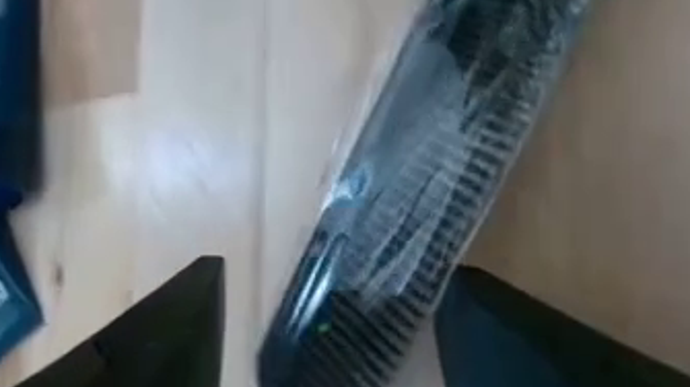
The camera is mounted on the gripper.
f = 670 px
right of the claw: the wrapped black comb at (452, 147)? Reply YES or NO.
YES.
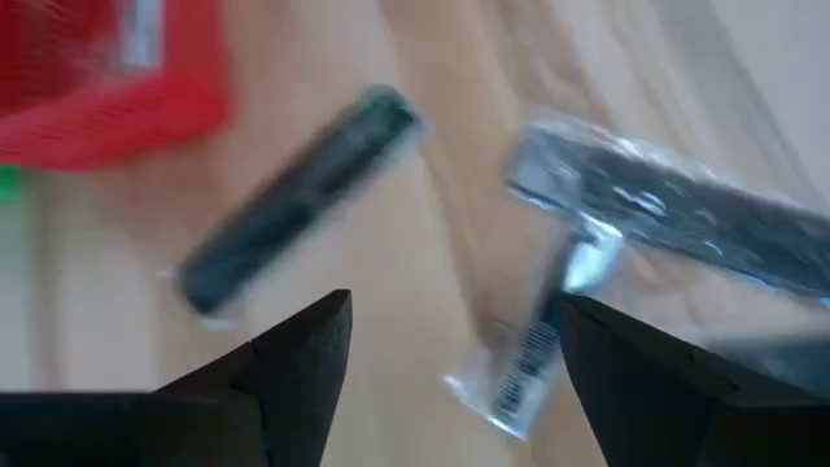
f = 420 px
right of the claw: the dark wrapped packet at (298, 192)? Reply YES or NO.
NO.
